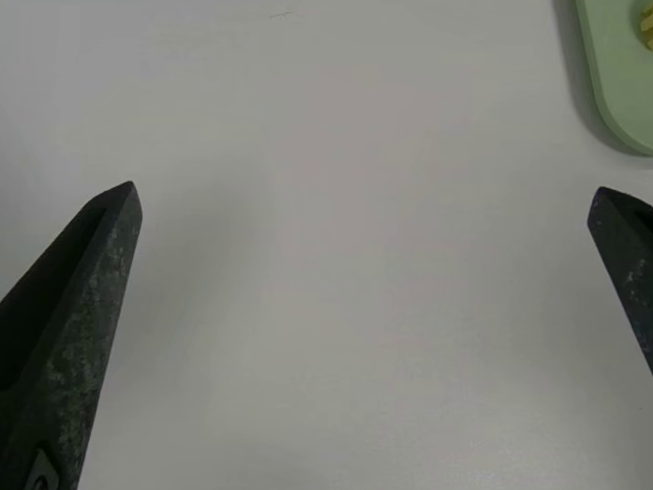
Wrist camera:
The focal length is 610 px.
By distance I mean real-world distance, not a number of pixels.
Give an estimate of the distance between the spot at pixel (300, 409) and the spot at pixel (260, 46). 17.2cm
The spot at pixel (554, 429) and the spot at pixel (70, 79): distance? 27.6cm
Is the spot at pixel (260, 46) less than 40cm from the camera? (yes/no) yes
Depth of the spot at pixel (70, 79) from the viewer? 28.3cm
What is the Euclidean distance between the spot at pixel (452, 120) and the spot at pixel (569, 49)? 7.3cm
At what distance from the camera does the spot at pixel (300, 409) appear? 26.8cm
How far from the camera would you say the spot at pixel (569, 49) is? 30.2cm
